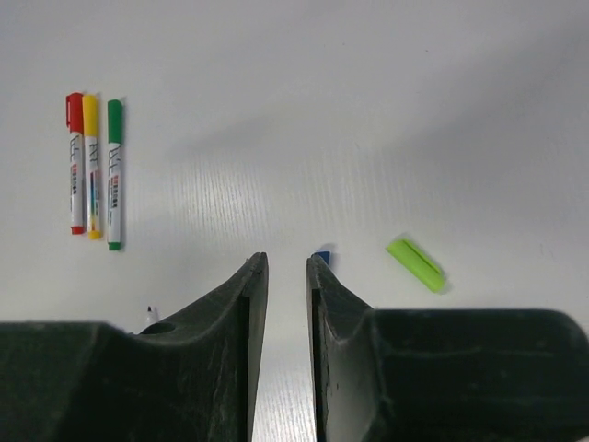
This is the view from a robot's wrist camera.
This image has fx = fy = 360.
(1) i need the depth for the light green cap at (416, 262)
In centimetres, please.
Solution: 23.3 centimetres
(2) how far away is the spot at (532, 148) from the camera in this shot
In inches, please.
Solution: 8.7 inches
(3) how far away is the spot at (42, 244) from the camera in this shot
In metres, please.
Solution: 0.363 metres
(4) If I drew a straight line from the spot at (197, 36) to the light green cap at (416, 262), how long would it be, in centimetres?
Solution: 26.7 centimetres
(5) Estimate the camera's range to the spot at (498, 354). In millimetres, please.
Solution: 35 millimetres
